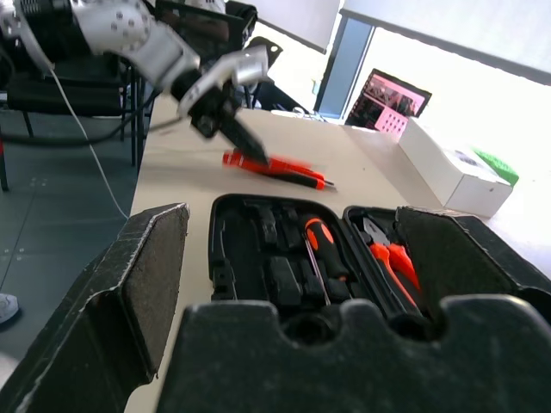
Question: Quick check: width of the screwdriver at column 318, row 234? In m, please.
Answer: 0.022m or so.

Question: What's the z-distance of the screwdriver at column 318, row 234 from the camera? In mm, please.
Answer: Approximately 349mm.

